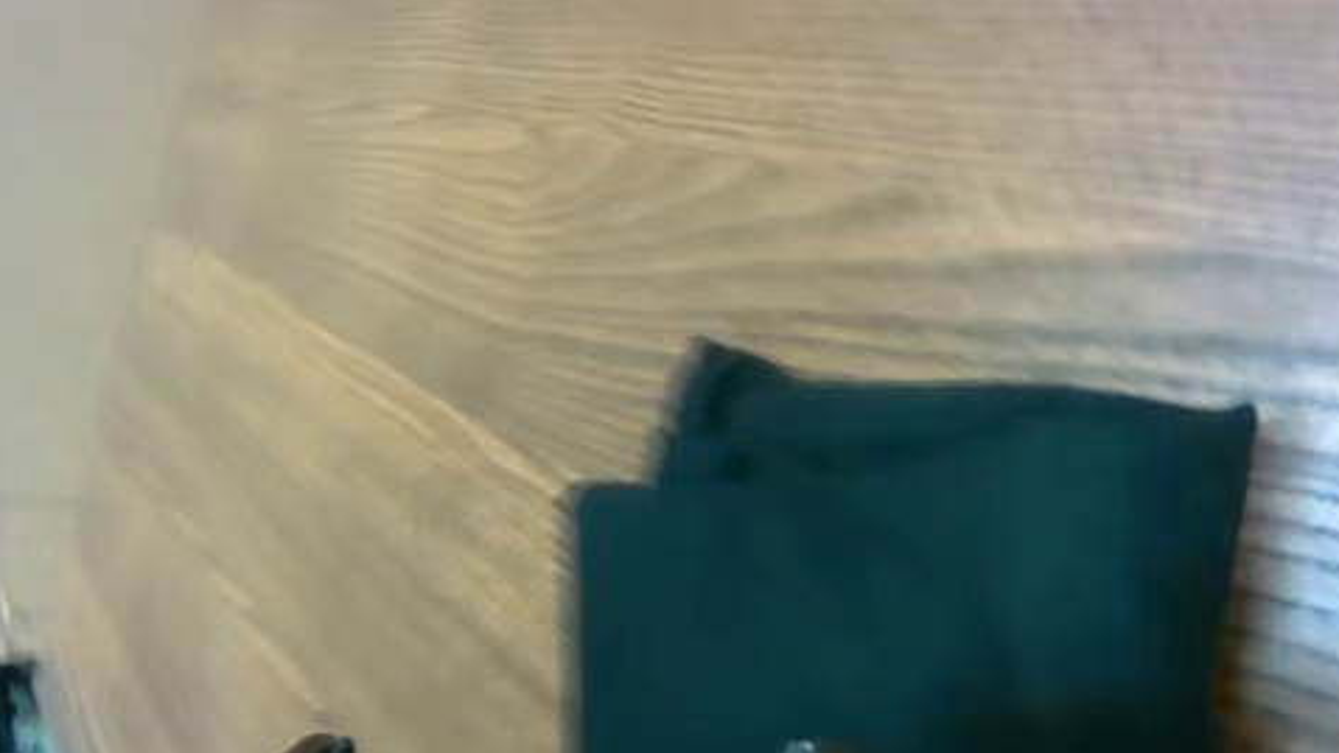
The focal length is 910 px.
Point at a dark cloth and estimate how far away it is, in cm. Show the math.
Position in the image: (906, 572)
Endpoints: (582, 646), (1211, 690)
Size in the image = √((1211 - 582)² + (690 - 646)²) = 631 px
True size ≈ 16.5 cm
Distance = focal length × true size / size in the image = 910 × 16.5 / 631 = 23.8 cm
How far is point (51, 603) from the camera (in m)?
0.789
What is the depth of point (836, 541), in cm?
23.7
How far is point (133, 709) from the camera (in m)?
0.611
